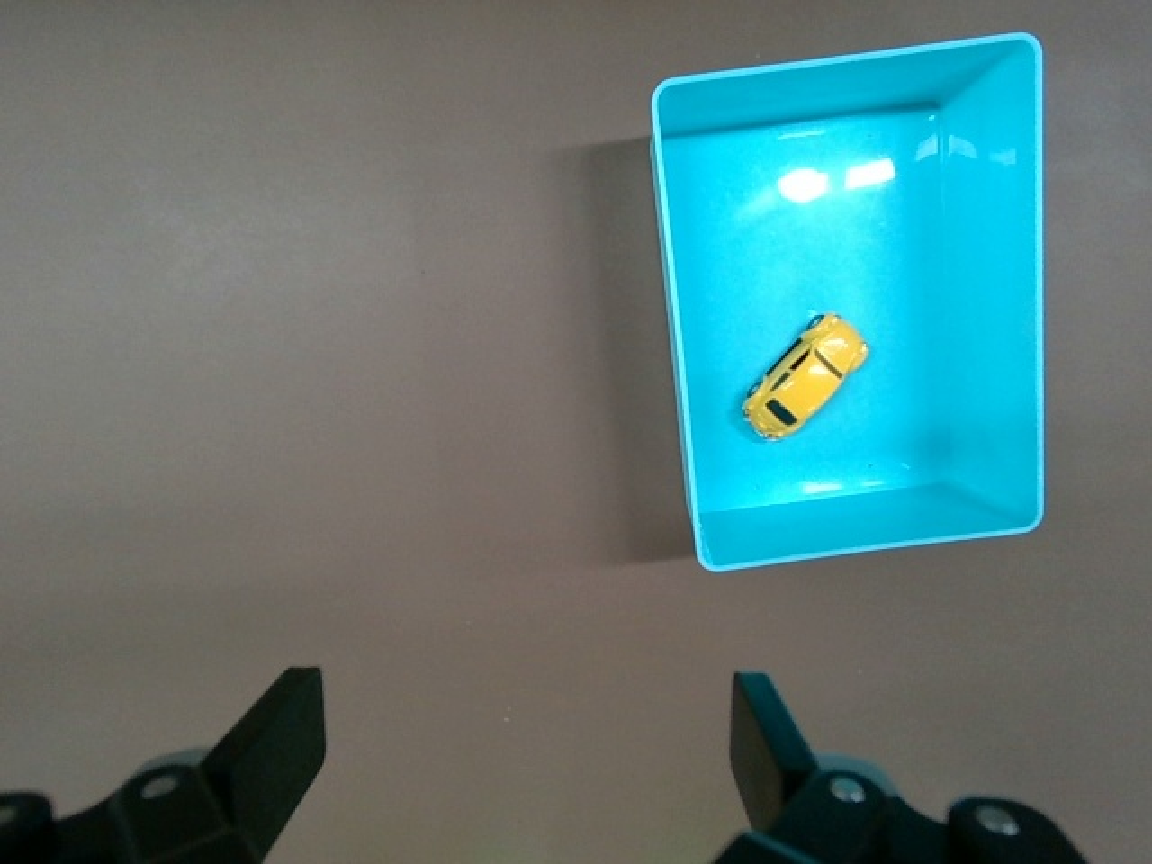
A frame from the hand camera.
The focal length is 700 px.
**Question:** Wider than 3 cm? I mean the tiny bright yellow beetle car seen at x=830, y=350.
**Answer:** Yep

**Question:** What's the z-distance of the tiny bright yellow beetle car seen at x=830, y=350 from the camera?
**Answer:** About 52.4 cm

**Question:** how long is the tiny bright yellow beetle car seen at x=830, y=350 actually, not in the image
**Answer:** About 10.7 cm

